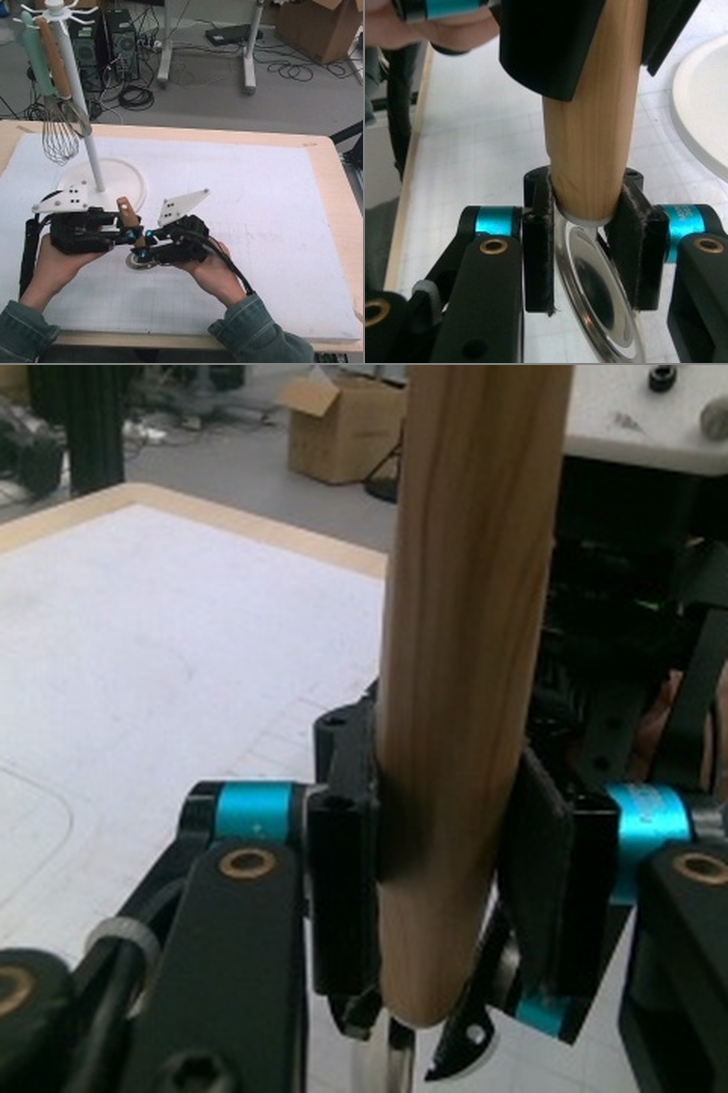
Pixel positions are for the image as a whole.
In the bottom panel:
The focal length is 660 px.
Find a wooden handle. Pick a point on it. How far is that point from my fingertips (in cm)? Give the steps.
Where the fingertips would meet: at (431, 764), depth ~ 11.2 cm
Wooden handle: at (462, 669), depth ~ 7.9 cm
Ahead = object depth - fingertip depth = 7.9 - 11.2 = -3.3 cm
Right of the fingertips ~ 0.1 cm
Down from the fingertips ~ -1.3 cm
Distance = sqrt(ahead**2 + right**2 + down**2) = sqrt((-3.3)**2 + 0.1**2 + (-1.3)**2) = 3.5 cm
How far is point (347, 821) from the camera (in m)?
0.076
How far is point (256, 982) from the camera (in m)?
0.054
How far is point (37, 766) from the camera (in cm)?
31.1
